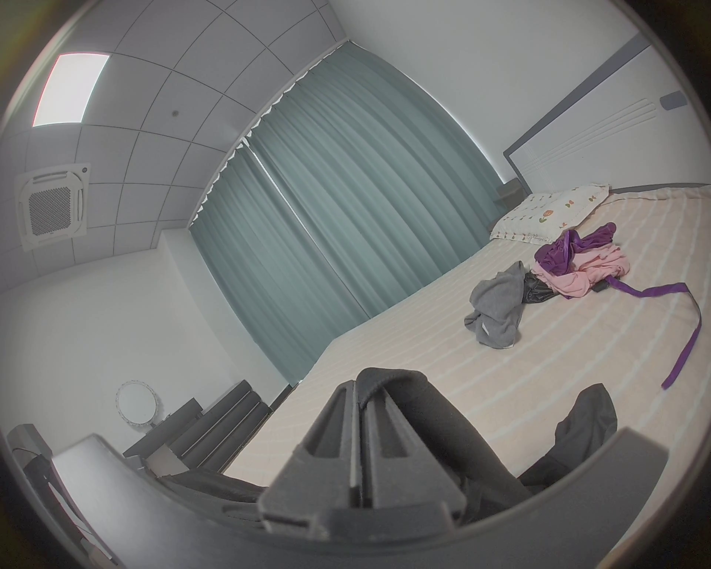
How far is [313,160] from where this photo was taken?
1621 millimetres

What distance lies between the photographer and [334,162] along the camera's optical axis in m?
1.578

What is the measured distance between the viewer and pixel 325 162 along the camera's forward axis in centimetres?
159.8

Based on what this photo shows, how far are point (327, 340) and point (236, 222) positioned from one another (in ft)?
5.890

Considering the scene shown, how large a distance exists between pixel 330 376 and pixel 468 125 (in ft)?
6.679

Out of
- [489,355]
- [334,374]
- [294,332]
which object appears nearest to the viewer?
[489,355]

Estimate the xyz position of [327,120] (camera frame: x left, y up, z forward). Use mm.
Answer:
(263, 1572, 1483)

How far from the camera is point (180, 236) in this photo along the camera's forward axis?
2177 mm

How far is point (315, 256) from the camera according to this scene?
1.861 meters

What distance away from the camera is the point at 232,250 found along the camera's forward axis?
2.170 metres

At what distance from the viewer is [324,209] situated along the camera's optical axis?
1.716m

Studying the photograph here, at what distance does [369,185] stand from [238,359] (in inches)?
97.47

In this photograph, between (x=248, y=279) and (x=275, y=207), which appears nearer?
(x=275, y=207)

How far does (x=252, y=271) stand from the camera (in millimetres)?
2142

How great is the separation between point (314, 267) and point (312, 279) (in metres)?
0.132

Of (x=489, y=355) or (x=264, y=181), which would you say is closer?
(x=489, y=355)

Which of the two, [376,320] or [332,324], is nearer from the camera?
[376,320]

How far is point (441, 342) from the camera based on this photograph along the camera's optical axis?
1.977 ft

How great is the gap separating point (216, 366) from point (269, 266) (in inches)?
59.22

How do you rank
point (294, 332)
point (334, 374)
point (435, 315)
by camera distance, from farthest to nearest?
point (294, 332)
point (334, 374)
point (435, 315)

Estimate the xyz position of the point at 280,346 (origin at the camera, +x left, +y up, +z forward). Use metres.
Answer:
(0.957, -0.793, 2.324)

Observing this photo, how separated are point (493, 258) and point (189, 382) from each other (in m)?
3.089

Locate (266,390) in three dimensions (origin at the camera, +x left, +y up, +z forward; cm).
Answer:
(115.9, -138.4, 218.4)
